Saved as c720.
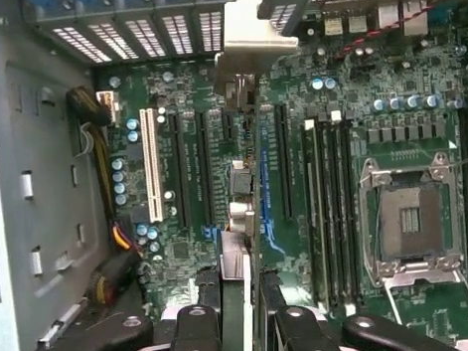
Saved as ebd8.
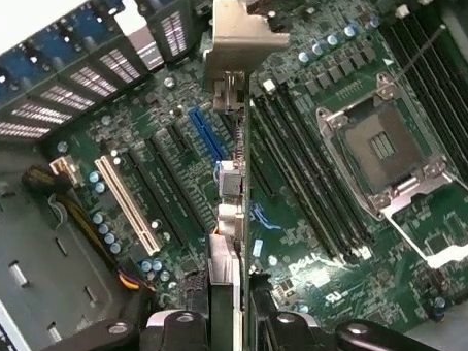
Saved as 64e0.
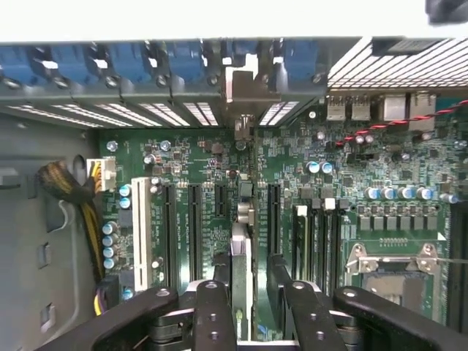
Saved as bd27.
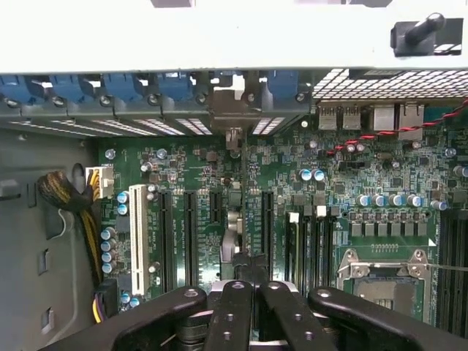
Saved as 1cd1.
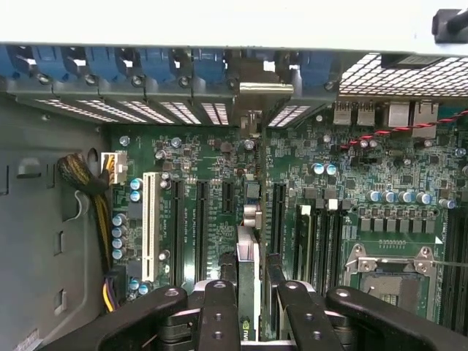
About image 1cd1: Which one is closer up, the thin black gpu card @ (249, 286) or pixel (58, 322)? From the camera's viewpoint, the closer of the thin black gpu card @ (249, 286) and pixel (58, 322) is the thin black gpu card @ (249, 286).
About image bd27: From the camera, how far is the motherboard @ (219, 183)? Judging by eye, the motherboard @ (219, 183) is 9.1 inches from the camera.
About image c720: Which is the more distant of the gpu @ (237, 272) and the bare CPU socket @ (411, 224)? Checking the gpu @ (237, 272) against the bare CPU socket @ (411, 224), the farther from the camera turns out to be the bare CPU socket.
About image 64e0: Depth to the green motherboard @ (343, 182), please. Relative to the camera, the green motherboard @ (343, 182) sits at a depth of 8.8 inches.
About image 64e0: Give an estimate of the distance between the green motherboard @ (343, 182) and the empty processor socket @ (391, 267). The distance separating the green motherboard @ (343, 182) and the empty processor socket @ (391, 267) is roughly 3.1 inches.
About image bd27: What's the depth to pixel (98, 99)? From the lens, pixel (98, 99) is about 4.7 inches away.
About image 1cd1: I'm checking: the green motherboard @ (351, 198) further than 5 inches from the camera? Yes
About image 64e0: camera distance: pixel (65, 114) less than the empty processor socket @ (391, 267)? Yes
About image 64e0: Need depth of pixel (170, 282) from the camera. In camera coordinates, pixel (170, 282) has a depth of 9.0 inches.
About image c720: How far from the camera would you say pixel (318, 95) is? The camera sees pixel (318, 95) at a depth of 12.1 inches.
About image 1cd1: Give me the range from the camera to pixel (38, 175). The camera is separated from pixel (38, 175) by 6.2 inches.
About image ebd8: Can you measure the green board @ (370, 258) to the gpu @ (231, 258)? The distance separating the green board @ (370, 258) and the gpu @ (231, 258) is roughly 8.9 inches.
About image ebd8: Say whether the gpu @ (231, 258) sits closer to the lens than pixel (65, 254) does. Yes
